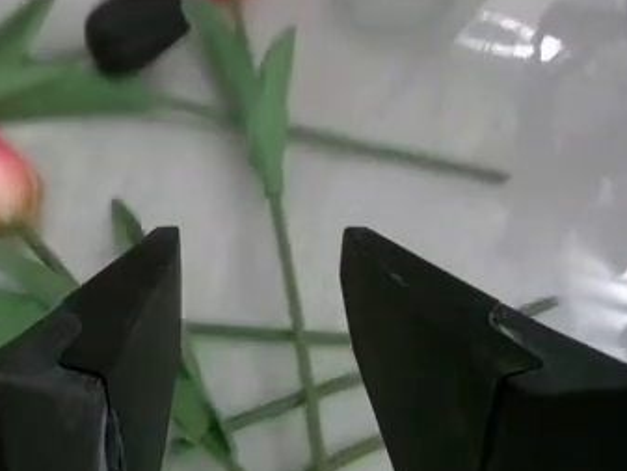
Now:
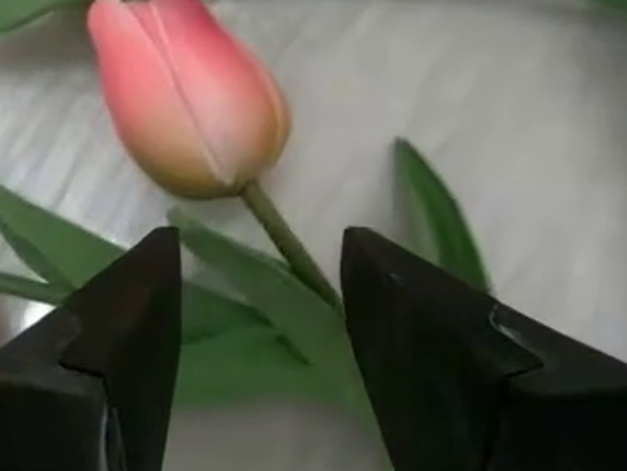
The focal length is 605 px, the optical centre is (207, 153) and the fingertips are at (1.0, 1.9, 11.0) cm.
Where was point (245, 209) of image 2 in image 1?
[22, 241]
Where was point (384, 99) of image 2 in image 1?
[103, 178]
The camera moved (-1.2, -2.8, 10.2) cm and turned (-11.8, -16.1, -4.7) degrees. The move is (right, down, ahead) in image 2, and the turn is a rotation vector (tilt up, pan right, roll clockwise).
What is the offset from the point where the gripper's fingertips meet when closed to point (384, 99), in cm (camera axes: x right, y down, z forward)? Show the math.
Match in image 1: (103, 178)
Lens distortion: small
Without the rotation = (103, 178) rotated by (11.8, 16.1, 4.7) degrees = (278, 50)
Shift in x = 278 - 384 = -106 px
Pixels from centre = 278 - 207 = 71 px
Depth = (focal length * move right - pixels from centre * move ahead) / shift = (605 * (-1.2) - 71 * 10.2) / (-106) = (-726 - 724.2) / (-106) = -1450.2 / (-106) = 13.7 cm
Right of the camera = (x - centre x) * depth / focal length = (384 - 207) * 13.7 / 605 = 4.0 cm
Down from the camera = (y - centre y) * depth / focal length = (99 - 153) * 13.7 / 605 = -1.2 cm
From the fingertips = (right, down, depth) - fingertips = (4.0, -1.2, 13.7) - (1.0, 1.9, 11.0) = (3.0, -3.1, 2.7) cm
Between the fingers? no
